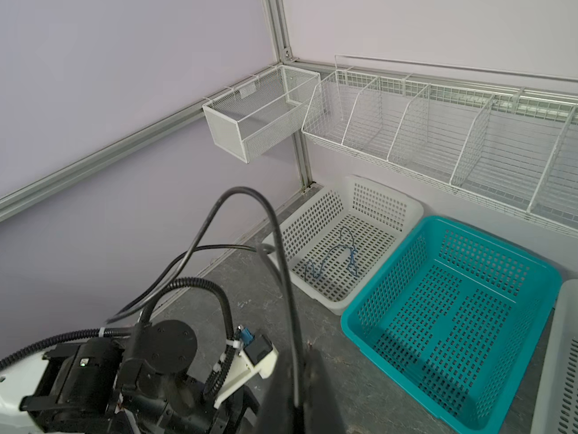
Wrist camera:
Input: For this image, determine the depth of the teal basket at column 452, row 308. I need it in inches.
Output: 25.3 inches
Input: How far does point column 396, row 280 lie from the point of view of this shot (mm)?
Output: 659 millimetres
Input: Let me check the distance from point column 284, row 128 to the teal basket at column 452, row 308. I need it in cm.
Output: 52.7 centimetres
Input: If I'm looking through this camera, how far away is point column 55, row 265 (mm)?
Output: 642 millimetres
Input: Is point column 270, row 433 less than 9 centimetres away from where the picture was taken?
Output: yes
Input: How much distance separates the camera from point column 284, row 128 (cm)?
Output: 71.4 centimetres
